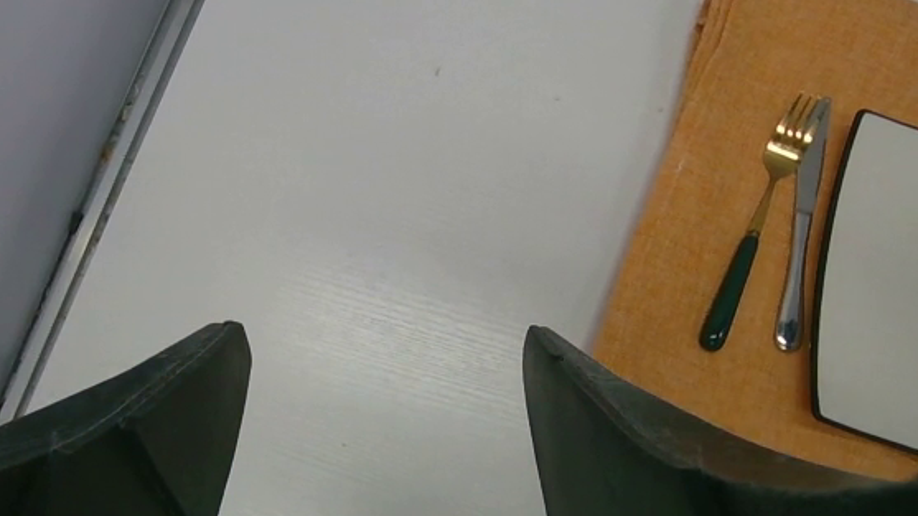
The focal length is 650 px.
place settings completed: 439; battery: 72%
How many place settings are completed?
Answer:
439 place settings
How much more forward travel do the fingers need to be level with the plain silver knife at column 796, row 233, in cm?
Answer:
About 20.6 cm
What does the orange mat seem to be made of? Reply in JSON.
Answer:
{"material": "woven fabric"}
right of the claw: the plain silver knife at column 796, row 233? Write 1 for yes and 0 for no.
Answer:
1
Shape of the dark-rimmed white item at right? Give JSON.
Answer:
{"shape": "rectangular with rounded corners"}
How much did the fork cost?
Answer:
Can't tell from the photo.
